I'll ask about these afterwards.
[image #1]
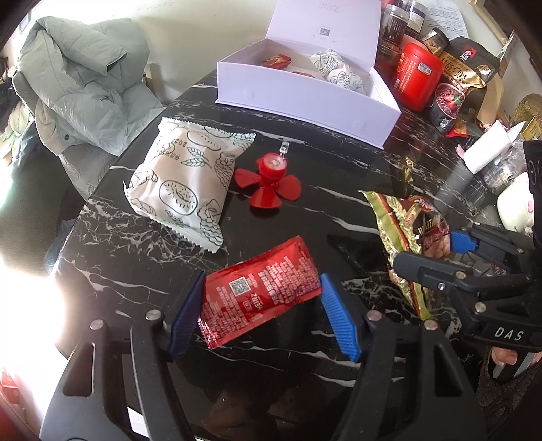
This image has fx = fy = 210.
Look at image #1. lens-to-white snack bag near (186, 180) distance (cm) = 12.7
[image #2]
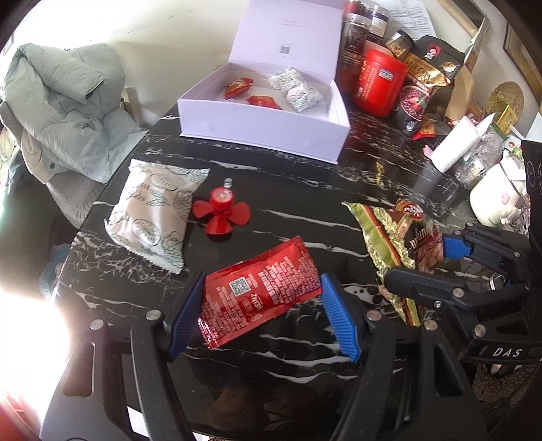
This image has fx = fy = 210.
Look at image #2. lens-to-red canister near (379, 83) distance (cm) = 32.9
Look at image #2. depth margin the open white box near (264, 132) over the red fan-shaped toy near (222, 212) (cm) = 6.1
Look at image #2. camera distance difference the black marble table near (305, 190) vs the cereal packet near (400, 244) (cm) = 12.9
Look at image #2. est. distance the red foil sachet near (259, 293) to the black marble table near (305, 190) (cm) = 15.4
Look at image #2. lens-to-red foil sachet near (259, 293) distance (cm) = 10.5
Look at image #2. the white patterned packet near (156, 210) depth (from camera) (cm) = 15.3
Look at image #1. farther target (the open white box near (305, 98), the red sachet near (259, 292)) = open white box
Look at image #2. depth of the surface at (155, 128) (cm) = 28.1
